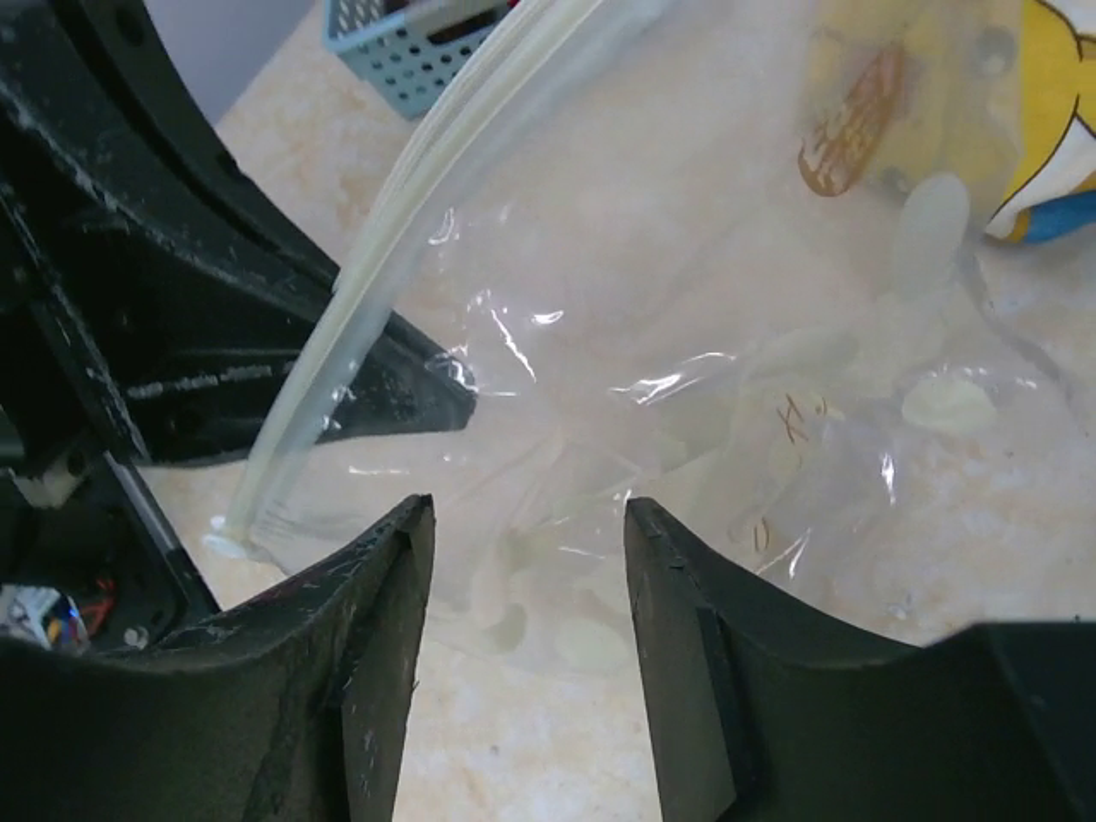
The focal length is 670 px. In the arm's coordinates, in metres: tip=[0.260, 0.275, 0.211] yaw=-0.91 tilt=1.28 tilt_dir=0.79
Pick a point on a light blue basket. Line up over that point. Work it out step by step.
Light blue basket: pixel (405, 47)
Spot straight below the gripper: (693, 601)
Gap right in the picture: about -0.140 m
Gap up in the picture: about 0.338 m
Picture right, in the arm's axes = (cos(yaw), sin(yaw)) = (cos(-0.91), sin(-0.91)) = (0.614, -0.790)
Picture up, in the arm's axes = (-sin(yaw), cos(yaw)) = (0.790, 0.614)
Move = gap right * picture right + gap up * picture up = -0.140 * (0.614, -0.790) + 0.338 * (0.790, 0.614) = (0.181, 0.318) m
New position = tip + move = (0.260, 0.275) + (0.181, 0.318) = (0.441, 0.593) m
Distance to move = sqrt(0.181^2 + 0.318^2) = 0.366 m
Lined up before the move (within 0.02 m)? 0.366 >= 0.02, so no
